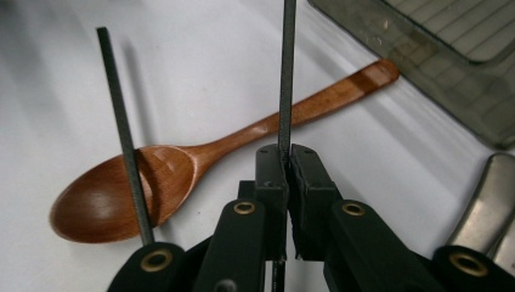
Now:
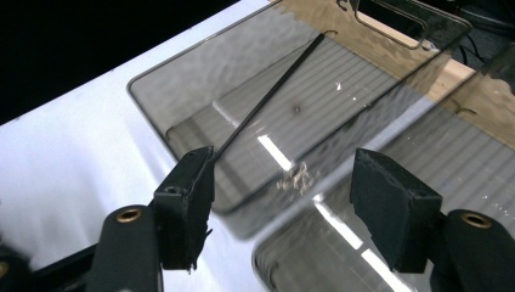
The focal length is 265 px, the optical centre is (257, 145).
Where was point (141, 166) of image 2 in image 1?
out of view
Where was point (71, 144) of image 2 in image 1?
out of view
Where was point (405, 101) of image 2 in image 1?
out of view
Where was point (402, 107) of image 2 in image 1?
out of view
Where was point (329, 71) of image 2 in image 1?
out of view
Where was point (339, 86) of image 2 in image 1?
out of view
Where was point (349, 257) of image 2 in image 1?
out of view
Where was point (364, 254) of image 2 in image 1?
out of view
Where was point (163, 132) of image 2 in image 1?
out of view
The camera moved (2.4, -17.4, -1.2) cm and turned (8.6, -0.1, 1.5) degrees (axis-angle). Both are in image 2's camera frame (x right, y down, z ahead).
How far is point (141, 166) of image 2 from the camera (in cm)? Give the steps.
Same point in image 1: out of view, so can't triangulate
Estimated depth ≈ 27.5 cm
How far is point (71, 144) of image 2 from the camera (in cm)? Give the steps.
Same point in image 1: out of view, so can't triangulate
Estimated depth ≈ 30.1 cm
